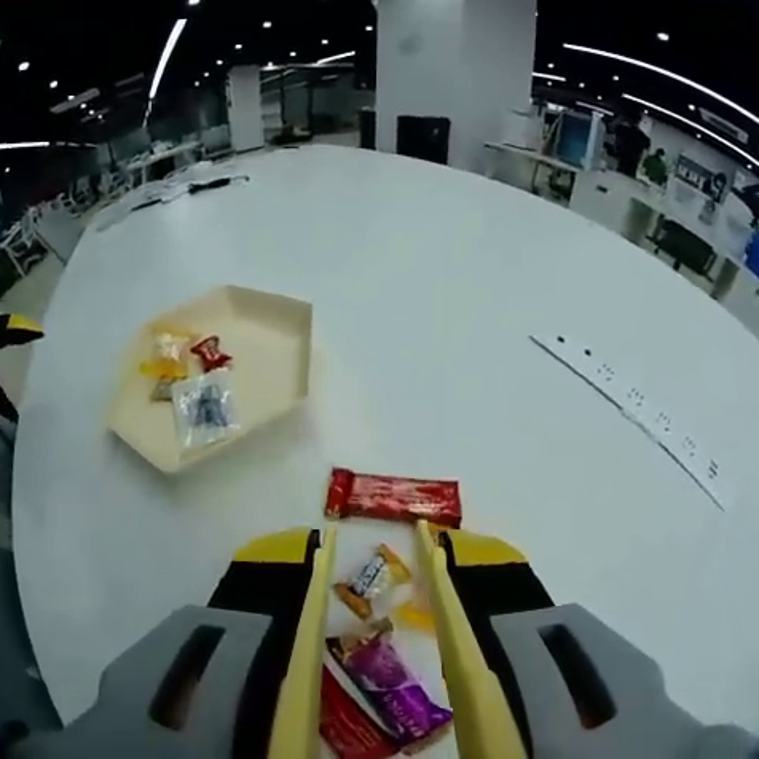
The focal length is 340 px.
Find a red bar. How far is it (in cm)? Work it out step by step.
Pixel: (393, 496)
Edges: (328, 491), (460, 503)
Apparent size = √((460 - 328)² + (503 - 491)²) = 133 px
True size ≈ 8.4 cm
Distance = focal length · true size / apparent size = 340 · 8.4 / 133 = 21.5 cm
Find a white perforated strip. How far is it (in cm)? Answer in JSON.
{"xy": [640, 412], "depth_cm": 26.2}
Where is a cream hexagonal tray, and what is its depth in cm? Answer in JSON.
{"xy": [291, 337], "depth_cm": 31.3}
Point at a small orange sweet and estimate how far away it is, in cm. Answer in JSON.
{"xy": [372, 578], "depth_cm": 17.4}
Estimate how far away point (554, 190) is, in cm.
258.8
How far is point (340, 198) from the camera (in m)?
0.647
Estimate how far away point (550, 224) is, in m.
0.606
